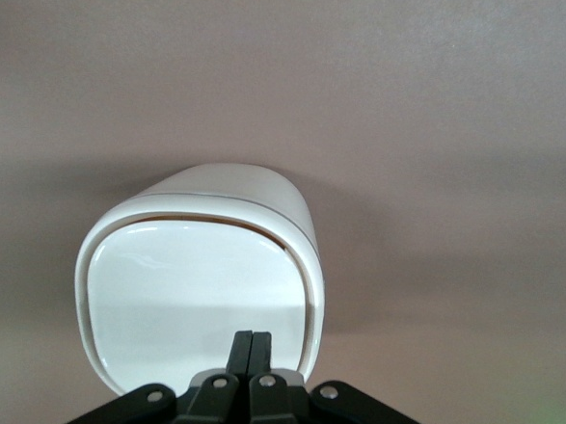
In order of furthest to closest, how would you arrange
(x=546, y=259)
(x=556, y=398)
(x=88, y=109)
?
(x=556, y=398) → (x=546, y=259) → (x=88, y=109)

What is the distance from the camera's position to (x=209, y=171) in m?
0.25

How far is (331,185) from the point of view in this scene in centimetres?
29.2

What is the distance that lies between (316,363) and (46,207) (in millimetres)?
272

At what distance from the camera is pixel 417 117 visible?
274 mm

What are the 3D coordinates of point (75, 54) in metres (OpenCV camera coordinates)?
(-0.151, -0.115, 0.269)

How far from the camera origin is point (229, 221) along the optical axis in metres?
0.16

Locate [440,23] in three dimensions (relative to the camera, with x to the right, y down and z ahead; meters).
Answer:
(0.108, -0.130, 0.255)

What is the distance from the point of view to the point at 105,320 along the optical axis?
0.586 ft

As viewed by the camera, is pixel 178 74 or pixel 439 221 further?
pixel 439 221

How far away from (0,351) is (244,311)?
0.32 m

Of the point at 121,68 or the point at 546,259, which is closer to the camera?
the point at 121,68

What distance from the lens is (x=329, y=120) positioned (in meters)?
0.28

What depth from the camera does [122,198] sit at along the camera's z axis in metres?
0.30

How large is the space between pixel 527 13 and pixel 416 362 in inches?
11.44

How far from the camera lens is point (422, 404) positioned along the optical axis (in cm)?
35.3

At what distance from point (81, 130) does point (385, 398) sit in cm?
35.7

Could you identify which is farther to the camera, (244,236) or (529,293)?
(529,293)

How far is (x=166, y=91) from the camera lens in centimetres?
27.4

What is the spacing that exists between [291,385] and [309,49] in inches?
8.91

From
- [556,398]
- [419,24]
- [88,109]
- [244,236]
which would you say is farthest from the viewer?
[556,398]

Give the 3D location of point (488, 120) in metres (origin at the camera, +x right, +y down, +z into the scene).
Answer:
(0.151, -0.067, 0.273)

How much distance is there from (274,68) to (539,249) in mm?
256
